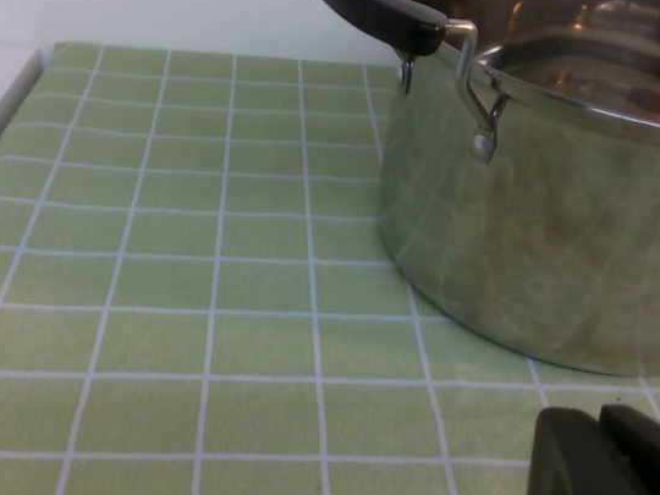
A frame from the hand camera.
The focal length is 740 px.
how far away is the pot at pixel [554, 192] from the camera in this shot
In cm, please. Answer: around 28.8 cm
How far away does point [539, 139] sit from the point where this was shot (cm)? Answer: around 27.9 cm
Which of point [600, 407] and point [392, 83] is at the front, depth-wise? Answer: point [600, 407]
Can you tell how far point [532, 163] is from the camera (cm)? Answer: around 28.6 cm
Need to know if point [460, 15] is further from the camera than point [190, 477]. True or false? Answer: true
